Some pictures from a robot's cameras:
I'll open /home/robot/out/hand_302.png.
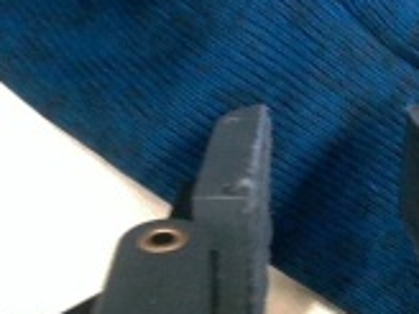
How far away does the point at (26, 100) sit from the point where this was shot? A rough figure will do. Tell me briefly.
Close to 5 inches.
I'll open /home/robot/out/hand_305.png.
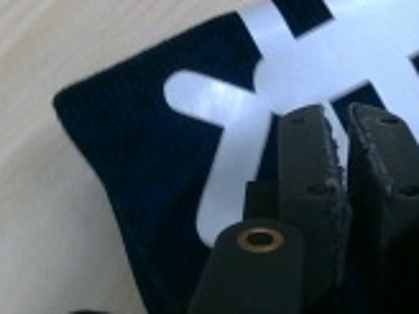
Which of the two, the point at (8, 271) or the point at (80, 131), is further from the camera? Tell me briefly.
The farther one is the point at (8, 271).
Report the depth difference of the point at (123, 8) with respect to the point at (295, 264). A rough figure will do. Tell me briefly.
It's 4 inches deeper.
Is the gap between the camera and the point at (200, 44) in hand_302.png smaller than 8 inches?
yes
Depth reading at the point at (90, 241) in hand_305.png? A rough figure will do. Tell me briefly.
About 6 inches.
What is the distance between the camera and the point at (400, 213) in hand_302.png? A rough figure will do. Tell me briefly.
4 inches.
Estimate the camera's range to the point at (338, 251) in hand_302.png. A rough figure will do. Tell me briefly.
Close to 4 inches.
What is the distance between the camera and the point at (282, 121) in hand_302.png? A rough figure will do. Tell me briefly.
Maybe 4 inches.
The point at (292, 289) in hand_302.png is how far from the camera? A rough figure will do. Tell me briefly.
Looks like 5 inches.
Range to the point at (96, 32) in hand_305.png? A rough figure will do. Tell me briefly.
I'd say 7 inches.
